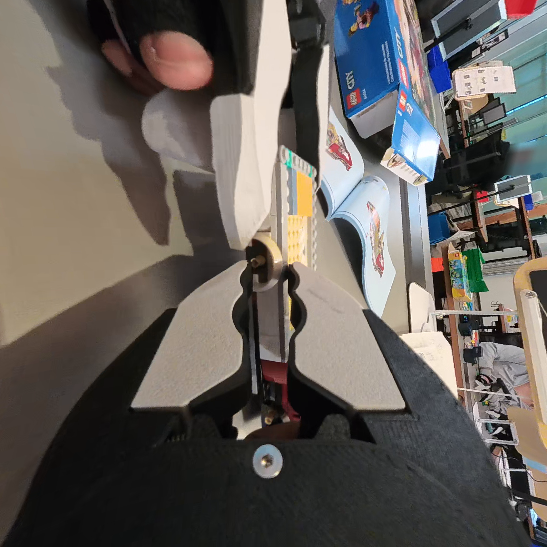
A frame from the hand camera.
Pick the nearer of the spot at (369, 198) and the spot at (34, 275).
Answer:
the spot at (34, 275)
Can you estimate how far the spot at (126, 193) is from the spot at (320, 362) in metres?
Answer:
Estimated: 0.144 m.
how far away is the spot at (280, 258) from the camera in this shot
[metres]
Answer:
It's 0.132 m away.
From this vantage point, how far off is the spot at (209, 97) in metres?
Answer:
Somewhere near 0.103 m.
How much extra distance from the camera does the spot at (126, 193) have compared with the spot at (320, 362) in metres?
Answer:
0.078 m farther.
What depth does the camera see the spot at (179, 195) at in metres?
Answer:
It's about 0.175 m away.
